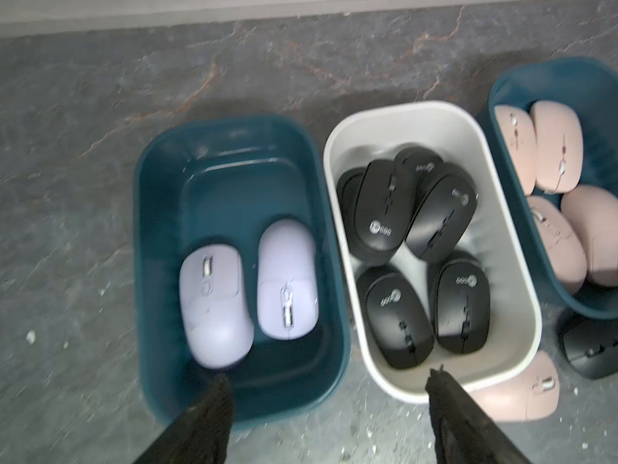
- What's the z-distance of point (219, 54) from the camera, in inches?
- 14.4 in
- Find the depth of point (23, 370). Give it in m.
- 0.302 m
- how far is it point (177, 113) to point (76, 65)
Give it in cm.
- 13.6 cm
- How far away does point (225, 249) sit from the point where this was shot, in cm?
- 29.6 cm
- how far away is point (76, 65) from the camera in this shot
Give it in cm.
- 36.7 cm
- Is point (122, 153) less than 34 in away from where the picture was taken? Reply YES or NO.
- YES
